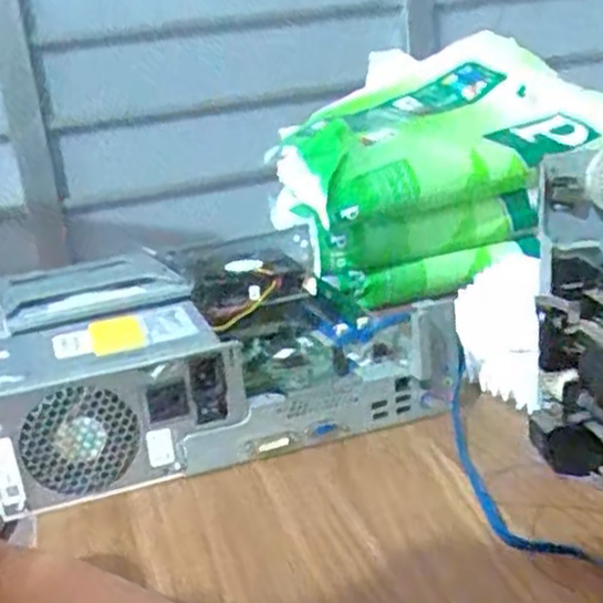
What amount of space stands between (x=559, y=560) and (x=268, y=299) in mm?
381

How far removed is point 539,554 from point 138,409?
10.29 inches

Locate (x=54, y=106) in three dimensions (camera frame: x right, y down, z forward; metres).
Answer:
(-0.447, -0.352, 1.517)

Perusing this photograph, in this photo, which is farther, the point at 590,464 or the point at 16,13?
the point at 16,13

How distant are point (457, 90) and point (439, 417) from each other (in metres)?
0.517

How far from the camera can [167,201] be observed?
1.551m

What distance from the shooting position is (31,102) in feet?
4.876

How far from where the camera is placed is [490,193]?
855 millimetres

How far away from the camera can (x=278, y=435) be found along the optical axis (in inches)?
22.71

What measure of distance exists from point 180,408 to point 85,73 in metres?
1.075

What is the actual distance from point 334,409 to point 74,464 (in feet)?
0.607

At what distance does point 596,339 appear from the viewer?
17.78 inches

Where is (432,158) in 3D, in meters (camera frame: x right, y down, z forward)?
(0.128, -0.140, 0.823)

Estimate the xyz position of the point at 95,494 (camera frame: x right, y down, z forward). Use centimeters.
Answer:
(-13.7, 12.8, 54.5)

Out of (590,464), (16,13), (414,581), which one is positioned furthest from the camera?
(16,13)

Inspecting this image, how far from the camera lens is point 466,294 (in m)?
0.823

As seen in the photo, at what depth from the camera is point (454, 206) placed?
838 millimetres

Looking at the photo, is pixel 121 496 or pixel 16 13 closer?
pixel 121 496

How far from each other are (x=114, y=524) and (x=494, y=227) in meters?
0.517

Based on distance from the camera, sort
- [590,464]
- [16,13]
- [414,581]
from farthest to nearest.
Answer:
[16,13] → [590,464] → [414,581]

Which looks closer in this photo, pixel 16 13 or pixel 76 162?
pixel 16 13

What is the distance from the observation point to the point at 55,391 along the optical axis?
1.689 feet

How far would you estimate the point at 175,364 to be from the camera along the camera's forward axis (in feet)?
1.763
